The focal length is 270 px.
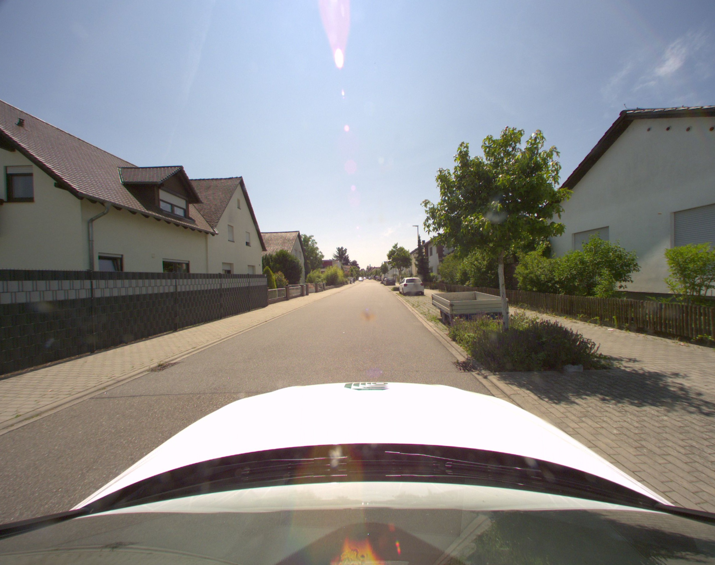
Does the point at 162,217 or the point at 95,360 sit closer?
the point at 95,360

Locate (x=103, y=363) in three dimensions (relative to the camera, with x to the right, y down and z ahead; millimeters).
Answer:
(-5150, 1608, 5308)

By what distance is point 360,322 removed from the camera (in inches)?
362

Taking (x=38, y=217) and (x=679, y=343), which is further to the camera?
(x=38, y=217)

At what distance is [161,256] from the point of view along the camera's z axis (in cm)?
1239

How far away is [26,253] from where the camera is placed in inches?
350

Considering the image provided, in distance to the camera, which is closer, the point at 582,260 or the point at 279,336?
the point at 279,336

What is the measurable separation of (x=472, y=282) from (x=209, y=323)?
16.2m

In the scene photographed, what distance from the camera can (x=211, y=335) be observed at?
785cm

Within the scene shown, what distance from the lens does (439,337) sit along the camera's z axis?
6.97 meters

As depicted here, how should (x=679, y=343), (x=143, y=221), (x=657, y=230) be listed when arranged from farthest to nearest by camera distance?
(x=143, y=221) → (x=657, y=230) → (x=679, y=343)

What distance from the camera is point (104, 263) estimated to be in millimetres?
9642

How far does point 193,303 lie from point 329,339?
575 centimetres

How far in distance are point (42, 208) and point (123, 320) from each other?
527 centimetres

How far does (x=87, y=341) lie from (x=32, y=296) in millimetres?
1362

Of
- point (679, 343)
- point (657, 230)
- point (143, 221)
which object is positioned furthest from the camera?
point (143, 221)

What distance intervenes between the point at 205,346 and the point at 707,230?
13760 mm

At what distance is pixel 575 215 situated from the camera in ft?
39.4

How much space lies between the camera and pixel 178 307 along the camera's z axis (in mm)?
8746

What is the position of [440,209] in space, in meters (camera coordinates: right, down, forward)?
(1.74, -1.57, 5.94)

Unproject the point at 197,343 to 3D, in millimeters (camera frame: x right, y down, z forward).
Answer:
(-4294, 1601, 6964)

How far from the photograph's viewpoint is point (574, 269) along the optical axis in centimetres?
901

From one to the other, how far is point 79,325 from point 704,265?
14163mm
